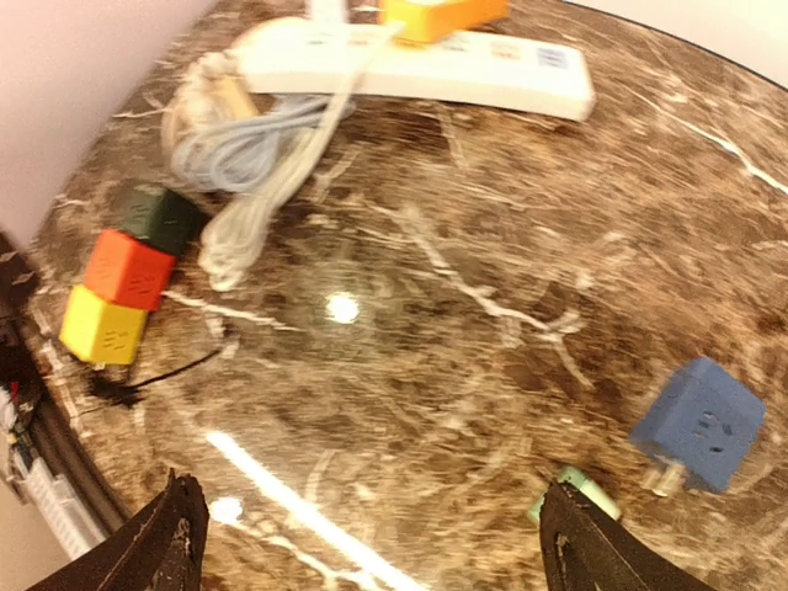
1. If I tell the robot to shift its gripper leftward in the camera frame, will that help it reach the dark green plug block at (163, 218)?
yes
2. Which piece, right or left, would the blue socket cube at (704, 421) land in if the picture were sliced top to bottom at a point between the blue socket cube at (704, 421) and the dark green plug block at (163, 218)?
right
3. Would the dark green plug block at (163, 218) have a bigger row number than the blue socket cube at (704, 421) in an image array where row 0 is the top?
no
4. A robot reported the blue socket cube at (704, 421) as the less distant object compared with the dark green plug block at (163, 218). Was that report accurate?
yes
